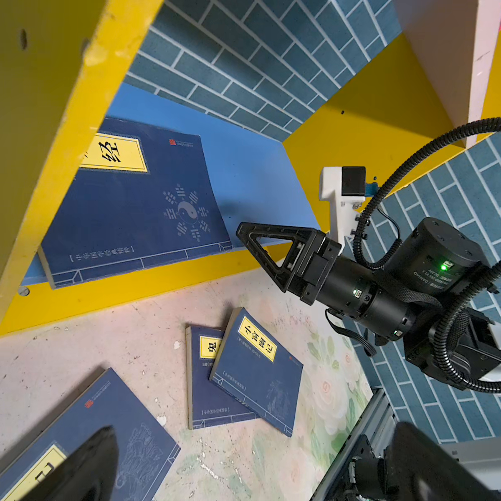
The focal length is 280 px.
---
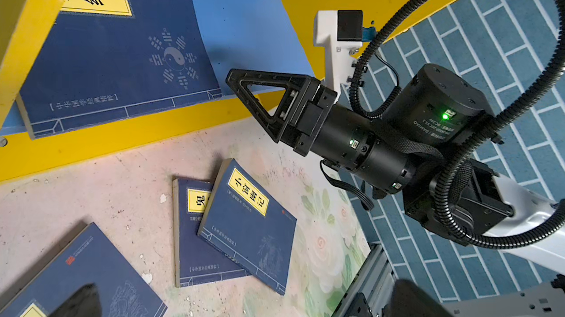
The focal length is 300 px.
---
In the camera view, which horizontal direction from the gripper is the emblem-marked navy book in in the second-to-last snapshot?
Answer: left
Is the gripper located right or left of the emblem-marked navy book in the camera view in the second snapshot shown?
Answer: right
